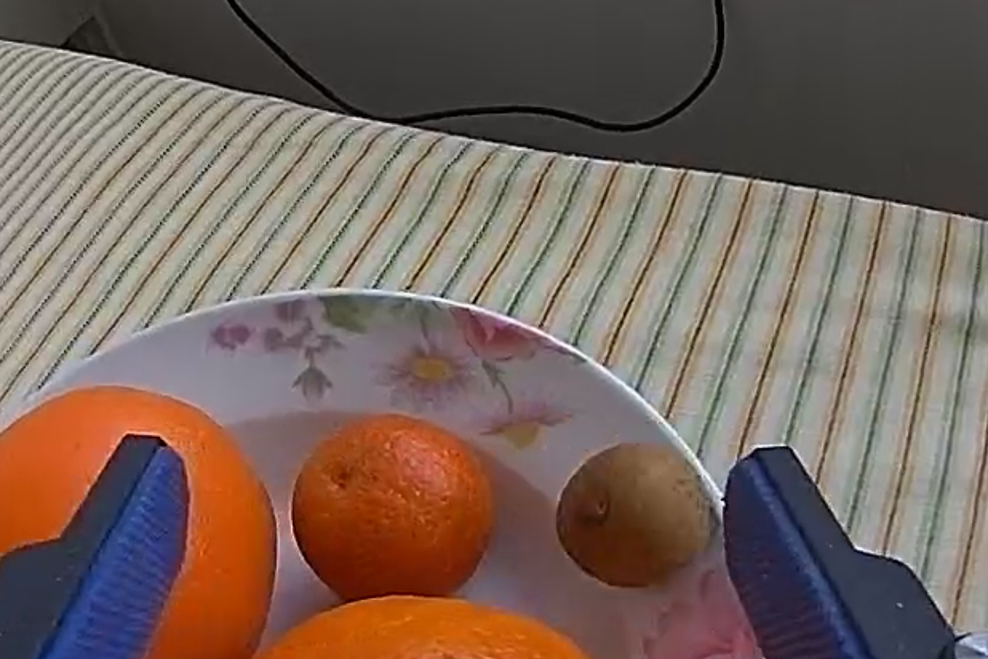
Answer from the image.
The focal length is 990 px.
Horizontally in the camera view, the space between the small orange fruit seen at (x=392, y=506) and the small brown fruit seen at (x=632, y=512) lies on which side of the small brown fruit seen at (x=632, y=512), left or right?
a) left
b) right
=> a
From the camera's view, which side of the small brown fruit seen at (x=632, y=512) faces away from the small orange fruit seen at (x=392, y=506), left or right, so a sideways reach there won't hit the small orange fruit seen at (x=392, y=506)?
a) left
b) right
=> b
Would a person facing the camera need to reach to their right to get the floral plate seen at (x=285, y=368)?
a) yes
b) no
=> a
